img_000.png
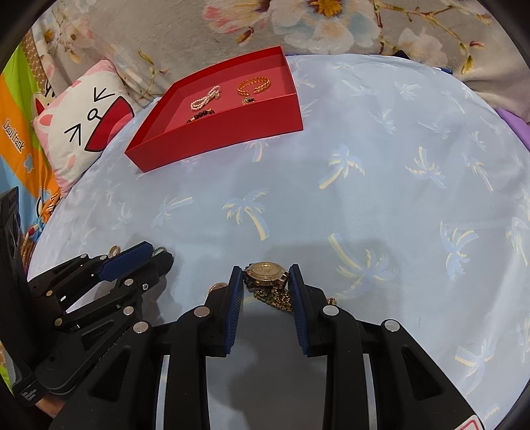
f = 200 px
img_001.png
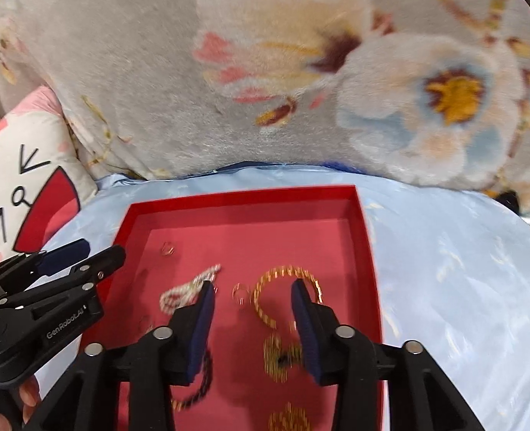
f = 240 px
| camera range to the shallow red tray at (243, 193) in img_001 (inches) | 8.8 |
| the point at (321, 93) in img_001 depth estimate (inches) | 8.4 |
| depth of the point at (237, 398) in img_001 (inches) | 5.8 |
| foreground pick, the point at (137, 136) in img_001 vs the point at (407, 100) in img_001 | point at (407, 100) in img_001 |
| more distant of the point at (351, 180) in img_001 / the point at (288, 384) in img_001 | point at (351, 180) in img_001 |
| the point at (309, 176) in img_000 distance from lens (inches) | 6.8 |
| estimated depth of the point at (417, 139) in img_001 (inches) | 8.4 |
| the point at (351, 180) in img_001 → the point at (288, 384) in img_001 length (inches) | 8.9 |
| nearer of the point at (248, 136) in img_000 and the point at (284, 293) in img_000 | point at (284, 293) in img_000 |
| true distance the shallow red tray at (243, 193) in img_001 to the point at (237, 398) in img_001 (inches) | 7.2 |
